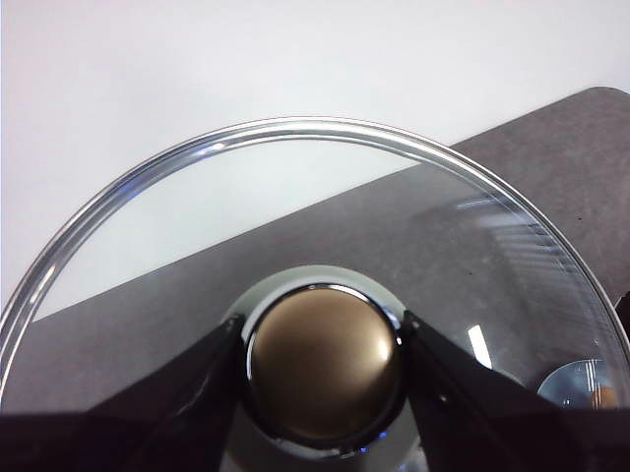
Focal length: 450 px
Estimate the distance between the camera and the lid located at (148, 226). (Unit: mm) Use a full sentence. Not visible? Then just say 'absent'.
=> The lid located at (148, 226) is at a depth of 696 mm.
Depth comparison between the point at (511, 172) and the point at (341, 47): which is farther? Use a full sentence.
=> Comparing how far the point at (511, 172) and the point at (341, 47) are from the camera, the farther is the point at (511, 172).
